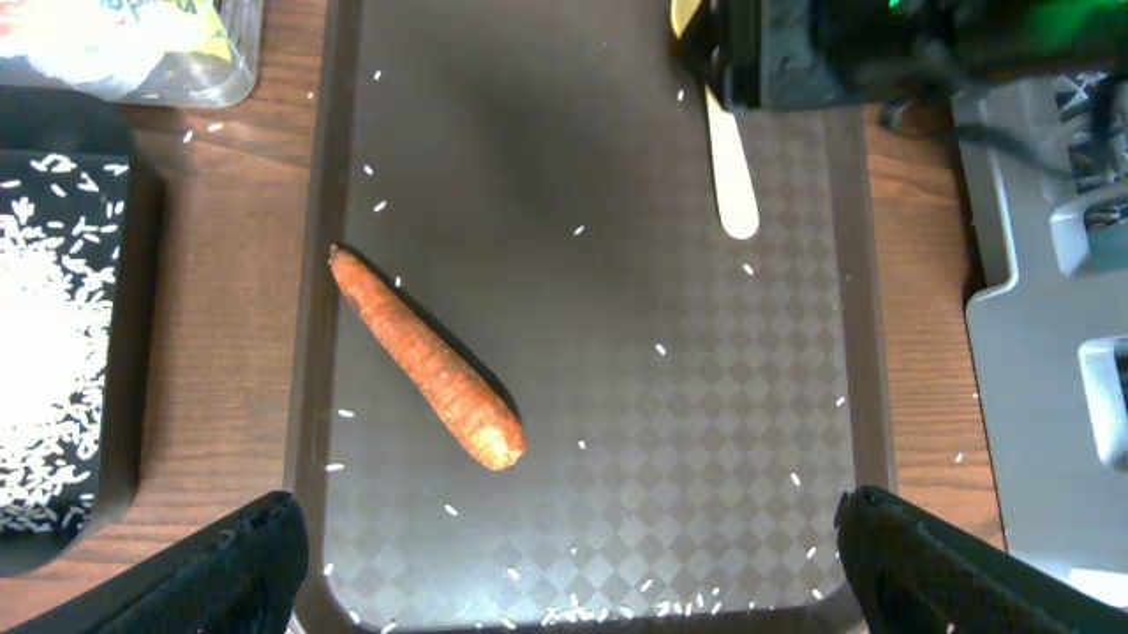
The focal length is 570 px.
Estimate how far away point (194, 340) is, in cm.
26.2
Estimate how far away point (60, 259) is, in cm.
25.3
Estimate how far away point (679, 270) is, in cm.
31.1
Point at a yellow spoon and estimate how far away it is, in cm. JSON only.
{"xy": [737, 210], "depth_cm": 31.9}
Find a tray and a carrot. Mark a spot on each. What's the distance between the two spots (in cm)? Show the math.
Tray: at (515, 108), depth ≈ 30.9 cm
Carrot: at (476, 414), depth ≈ 24.8 cm
Gap in the image plane ≈ 15.6 cm
Depth gap = 30.9 - 24.8 = 6.1 cm
Distance = sqrt(gap in the image plane^2 + depth gap^2) = sqrt(15.6^2 + 6.1^2) = 16.8 cm
